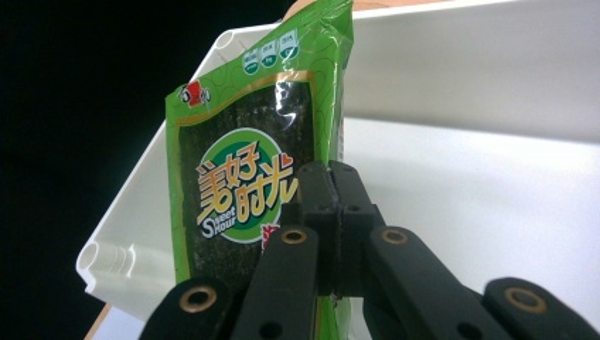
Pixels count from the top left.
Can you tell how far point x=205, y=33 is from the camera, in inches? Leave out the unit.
36

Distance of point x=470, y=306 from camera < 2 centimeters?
no

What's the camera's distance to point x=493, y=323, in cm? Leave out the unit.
5

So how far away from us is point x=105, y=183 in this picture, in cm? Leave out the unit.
89

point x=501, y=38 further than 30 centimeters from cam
no

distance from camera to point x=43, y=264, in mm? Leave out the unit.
811

